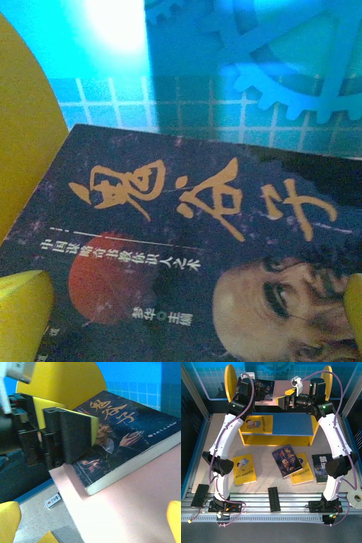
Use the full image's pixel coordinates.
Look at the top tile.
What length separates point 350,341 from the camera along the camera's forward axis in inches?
3.84

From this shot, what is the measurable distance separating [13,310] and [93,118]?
12.45 inches

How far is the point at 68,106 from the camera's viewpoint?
36.0cm

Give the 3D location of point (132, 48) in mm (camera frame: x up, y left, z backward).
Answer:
(139, 51, -307)

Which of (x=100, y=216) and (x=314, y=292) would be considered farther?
(x=100, y=216)

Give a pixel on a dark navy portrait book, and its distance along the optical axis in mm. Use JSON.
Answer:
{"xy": [201, 241], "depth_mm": 131}

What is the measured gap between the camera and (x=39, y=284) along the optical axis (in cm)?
8.9

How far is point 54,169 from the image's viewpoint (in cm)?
16.3

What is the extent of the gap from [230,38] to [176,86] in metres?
0.077

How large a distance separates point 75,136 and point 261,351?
14.9cm

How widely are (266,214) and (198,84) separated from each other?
0.741 ft

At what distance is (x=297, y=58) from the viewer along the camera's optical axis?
0.295 metres

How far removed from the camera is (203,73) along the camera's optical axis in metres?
0.317

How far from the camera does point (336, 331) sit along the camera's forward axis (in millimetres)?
100

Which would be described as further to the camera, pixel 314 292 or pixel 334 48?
pixel 334 48

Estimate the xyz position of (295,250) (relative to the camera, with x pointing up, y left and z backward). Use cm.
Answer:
(-3.0, -4.9, -12.4)

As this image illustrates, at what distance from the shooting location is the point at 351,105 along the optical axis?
32.2 cm

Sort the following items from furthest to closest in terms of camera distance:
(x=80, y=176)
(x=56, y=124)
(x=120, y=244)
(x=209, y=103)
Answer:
(x=209, y=103)
(x=56, y=124)
(x=80, y=176)
(x=120, y=244)
